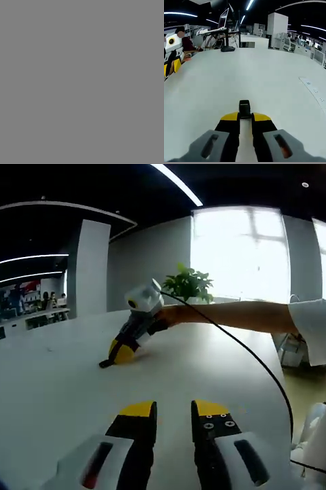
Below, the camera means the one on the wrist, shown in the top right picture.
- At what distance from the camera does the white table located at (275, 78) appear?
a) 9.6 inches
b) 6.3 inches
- a
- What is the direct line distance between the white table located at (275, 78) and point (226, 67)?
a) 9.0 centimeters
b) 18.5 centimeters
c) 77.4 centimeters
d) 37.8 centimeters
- b
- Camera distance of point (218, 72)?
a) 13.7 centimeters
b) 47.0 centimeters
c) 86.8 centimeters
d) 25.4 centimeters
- d
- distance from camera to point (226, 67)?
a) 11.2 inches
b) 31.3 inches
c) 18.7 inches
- a
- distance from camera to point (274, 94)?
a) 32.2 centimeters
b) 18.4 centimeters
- b
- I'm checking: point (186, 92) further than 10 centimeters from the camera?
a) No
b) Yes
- b
